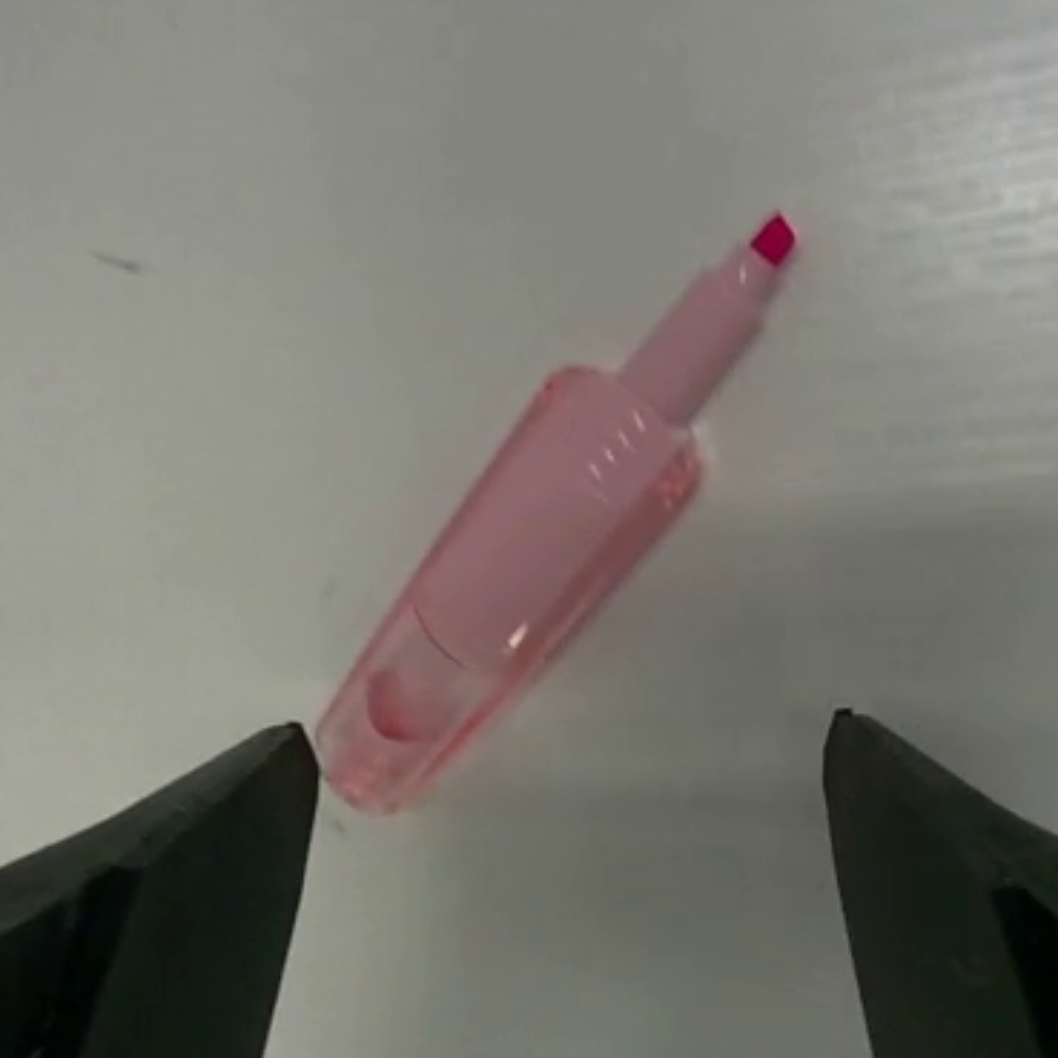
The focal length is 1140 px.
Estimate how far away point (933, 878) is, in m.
0.103
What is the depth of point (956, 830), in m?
0.101
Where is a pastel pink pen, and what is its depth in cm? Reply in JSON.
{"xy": [549, 549], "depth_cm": 17.1}
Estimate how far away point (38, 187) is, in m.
0.205
